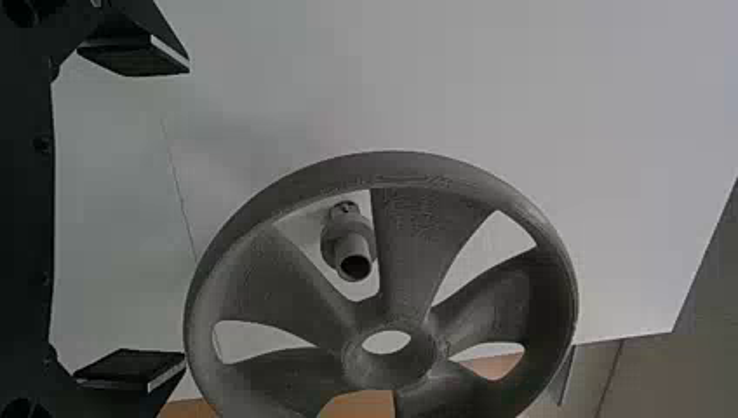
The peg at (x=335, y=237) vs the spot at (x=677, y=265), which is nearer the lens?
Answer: The peg at (x=335, y=237)
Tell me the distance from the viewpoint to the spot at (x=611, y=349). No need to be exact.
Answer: ~1841 millimeters
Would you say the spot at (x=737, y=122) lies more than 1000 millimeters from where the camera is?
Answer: No
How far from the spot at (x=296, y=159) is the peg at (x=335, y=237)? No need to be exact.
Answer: ~109 millimeters
